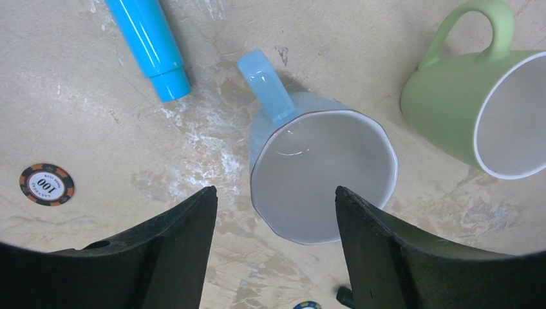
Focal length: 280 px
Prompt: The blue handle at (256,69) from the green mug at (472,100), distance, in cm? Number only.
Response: 13.5

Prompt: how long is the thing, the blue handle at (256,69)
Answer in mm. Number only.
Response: 37

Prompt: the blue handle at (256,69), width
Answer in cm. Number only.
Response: 1.5

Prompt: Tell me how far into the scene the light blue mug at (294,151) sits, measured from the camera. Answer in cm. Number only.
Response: 24.9

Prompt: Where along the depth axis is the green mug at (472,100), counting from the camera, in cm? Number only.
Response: 17.0

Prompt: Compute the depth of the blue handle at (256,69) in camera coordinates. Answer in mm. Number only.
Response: 139

